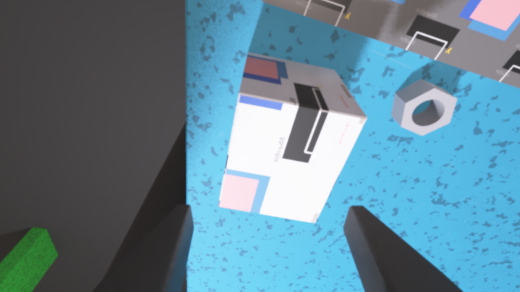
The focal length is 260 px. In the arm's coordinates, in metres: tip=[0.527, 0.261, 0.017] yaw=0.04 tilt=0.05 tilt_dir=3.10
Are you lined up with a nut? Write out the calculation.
Nut: pixel (429, 115)
Where the gripper would land: (268, 172)
Gap right in the image ≈ 0.116 m
Gap up in the image ≈ 0.006 m
Image right, in the arm's axes = (cos(yaw), sin(yaw)) = (cos(0.04), sin(0.04)) = (0.999, 0.040)
Image up, in the arm's axes = (-sin(yaw), cos(yaw)) = (-0.040, 0.999)
Move = gap right * image right + gap up * image up = 0.116 * (0.999, 0.040) + 0.006 * (-0.040, 0.999) = (0.116, 0.011) m
Goal = tip + move = (0.527, 0.261) + (0.116, 0.011) = (0.643, 0.272) m
Distance to move = sqrt(0.116^2 + 0.011^2) = 0.117 m
Lined up (within 0.02 m)? 0.117 >= 0.02, so no
